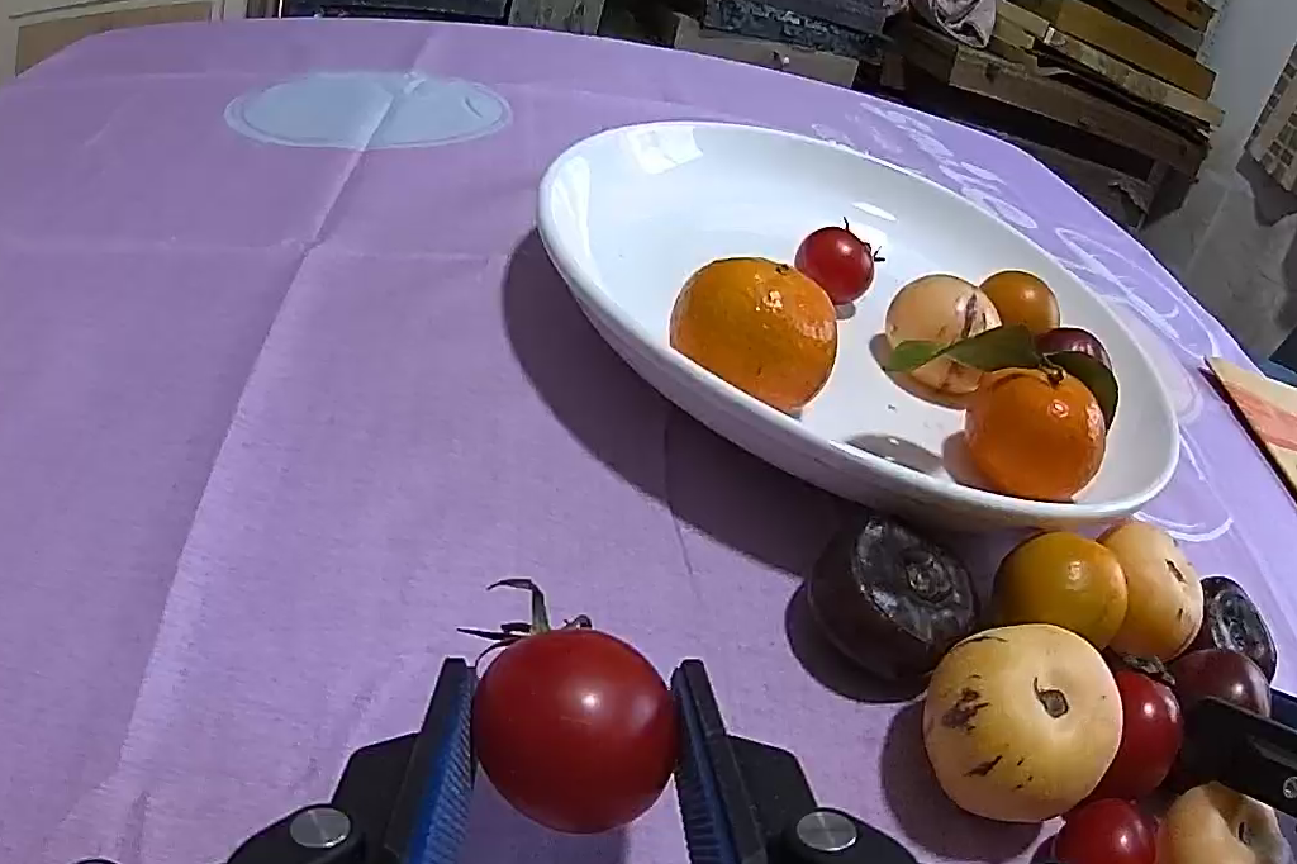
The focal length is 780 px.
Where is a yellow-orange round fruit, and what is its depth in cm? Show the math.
Location: (750, 321)
Edge pixels: (685, 283), (832, 365)
Size in the image = sqrt((832 - 685)**2 + (365 - 283)**2) = 168 px
True size ~ 4.5 cm
Distance from the camera = focal length * true size / size in the image = 780 * 4.5 / 168 = 20.9 cm
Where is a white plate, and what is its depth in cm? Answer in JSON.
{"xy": [645, 202], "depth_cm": 30.5}
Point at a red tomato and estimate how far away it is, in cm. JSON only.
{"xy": [1110, 836], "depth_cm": 12.5}
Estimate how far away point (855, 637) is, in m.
0.164
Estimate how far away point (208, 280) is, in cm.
24.9
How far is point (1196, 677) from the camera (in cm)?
15.0
